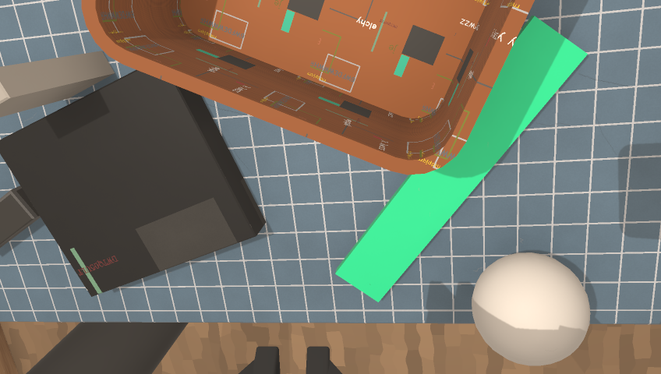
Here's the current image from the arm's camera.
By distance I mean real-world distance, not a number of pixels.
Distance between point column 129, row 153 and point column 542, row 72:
217 millimetres
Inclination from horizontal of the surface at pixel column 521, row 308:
36 degrees
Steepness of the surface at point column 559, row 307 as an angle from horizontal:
36 degrees
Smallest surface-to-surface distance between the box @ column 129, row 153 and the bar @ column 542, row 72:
50 millimetres
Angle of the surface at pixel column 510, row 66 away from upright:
90 degrees
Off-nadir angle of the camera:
22 degrees
